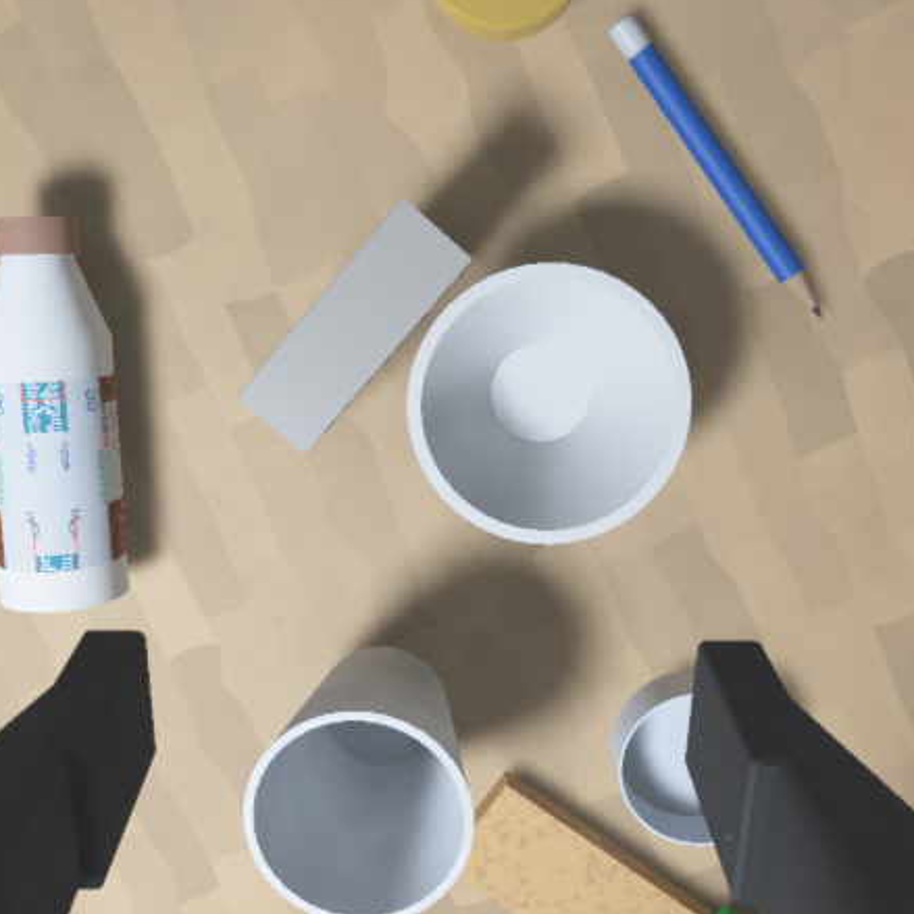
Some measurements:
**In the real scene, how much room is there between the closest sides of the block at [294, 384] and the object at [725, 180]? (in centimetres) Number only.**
8.5

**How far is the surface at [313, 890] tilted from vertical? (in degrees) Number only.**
7

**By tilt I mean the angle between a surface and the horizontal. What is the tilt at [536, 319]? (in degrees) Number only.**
61

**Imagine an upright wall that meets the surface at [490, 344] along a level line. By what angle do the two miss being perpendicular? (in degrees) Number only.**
61

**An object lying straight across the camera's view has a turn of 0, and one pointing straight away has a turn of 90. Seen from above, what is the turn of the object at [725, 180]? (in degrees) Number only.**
54

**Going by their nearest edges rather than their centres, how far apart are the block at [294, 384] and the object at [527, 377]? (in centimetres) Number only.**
0.4

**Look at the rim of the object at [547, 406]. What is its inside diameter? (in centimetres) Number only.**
8.7

